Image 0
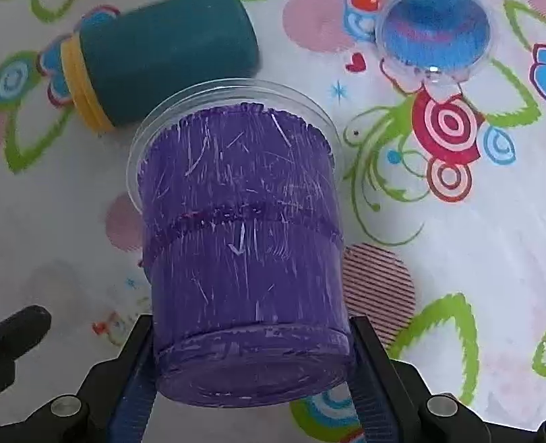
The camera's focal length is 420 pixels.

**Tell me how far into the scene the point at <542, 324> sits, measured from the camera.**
209 millimetres

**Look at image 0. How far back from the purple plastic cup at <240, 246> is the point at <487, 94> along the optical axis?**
156 millimetres

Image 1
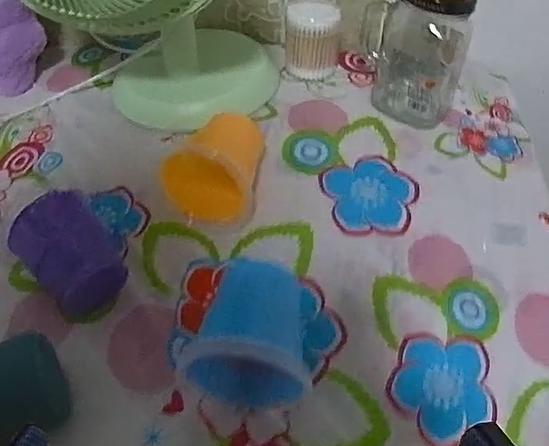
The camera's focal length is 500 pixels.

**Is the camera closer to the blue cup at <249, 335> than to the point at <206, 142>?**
yes

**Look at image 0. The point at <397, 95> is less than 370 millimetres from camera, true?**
yes

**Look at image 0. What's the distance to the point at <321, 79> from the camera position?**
257 millimetres

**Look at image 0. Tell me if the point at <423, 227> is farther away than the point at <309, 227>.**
yes

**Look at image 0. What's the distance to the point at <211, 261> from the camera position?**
96 millimetres

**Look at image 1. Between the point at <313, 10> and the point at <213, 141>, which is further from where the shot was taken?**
the point at <313, 10>

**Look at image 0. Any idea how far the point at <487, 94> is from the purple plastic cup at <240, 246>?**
241 millimetres

